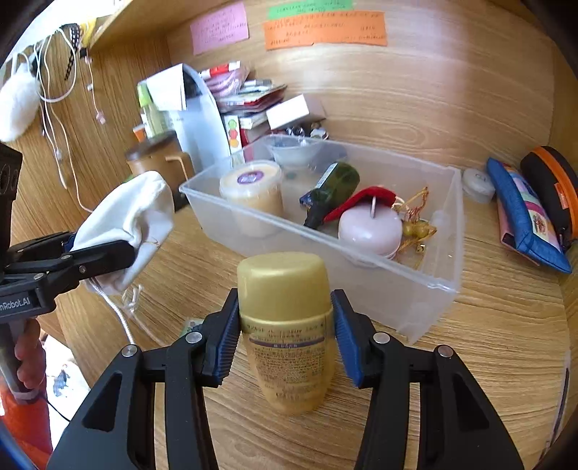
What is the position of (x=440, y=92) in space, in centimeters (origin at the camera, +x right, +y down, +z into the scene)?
(23.9, -22.8, 22.2)

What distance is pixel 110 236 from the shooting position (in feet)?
0.354

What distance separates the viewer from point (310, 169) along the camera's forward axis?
12.08 inches

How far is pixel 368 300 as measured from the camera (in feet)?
0.481

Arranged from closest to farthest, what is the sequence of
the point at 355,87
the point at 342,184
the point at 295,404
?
the point at 295,404, the point at 342,184, the point at 355,87

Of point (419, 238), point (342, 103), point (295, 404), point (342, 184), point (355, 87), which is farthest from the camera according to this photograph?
point (342, 103)

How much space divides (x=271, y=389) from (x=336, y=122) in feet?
1.280

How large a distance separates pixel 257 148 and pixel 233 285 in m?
0.191

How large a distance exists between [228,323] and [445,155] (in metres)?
0.397

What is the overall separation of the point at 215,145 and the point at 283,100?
153 millimetres

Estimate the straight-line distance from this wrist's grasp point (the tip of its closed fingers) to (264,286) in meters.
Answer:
0.045

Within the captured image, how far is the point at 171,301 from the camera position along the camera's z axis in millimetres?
201

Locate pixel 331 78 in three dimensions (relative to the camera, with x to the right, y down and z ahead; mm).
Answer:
(76, -269, 293)

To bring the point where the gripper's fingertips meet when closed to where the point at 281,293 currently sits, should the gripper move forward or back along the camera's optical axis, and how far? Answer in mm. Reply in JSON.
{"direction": "back", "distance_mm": 42}

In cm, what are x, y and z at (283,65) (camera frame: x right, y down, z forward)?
(-0.4, -31.0, 30.6)

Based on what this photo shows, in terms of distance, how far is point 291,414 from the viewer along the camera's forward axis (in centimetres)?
11.8

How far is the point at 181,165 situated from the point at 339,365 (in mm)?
288

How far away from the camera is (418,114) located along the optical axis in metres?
0.268

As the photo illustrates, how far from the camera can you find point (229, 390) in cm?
13.5

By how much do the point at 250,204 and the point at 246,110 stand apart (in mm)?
188

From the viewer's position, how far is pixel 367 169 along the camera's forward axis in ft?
0.799

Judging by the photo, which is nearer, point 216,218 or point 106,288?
point 106,288

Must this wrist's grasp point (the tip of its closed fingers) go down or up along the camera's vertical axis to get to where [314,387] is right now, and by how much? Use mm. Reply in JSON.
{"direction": "down", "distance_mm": 43}

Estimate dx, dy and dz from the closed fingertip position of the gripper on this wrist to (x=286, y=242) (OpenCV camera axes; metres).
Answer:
(-0.001, -0.035, 0.030)

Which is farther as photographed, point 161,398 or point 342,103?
point 342,103

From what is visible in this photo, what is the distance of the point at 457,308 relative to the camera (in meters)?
0.151

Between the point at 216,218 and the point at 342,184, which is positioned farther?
the point at 342,184
